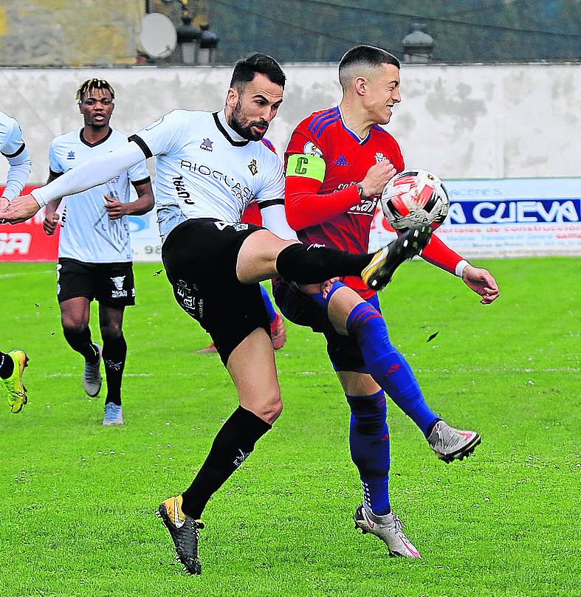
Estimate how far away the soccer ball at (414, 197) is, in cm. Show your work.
Edge pixels: (380, 201), (449, 201)
Real size ≈ 29.6 cm
Apparent size = 449 − 380 = 69 px
Focal length ≈ 2060 px
Depth = focal length × real size / apparent size = 2060 × 29.6 / 69 = 883.7 cm
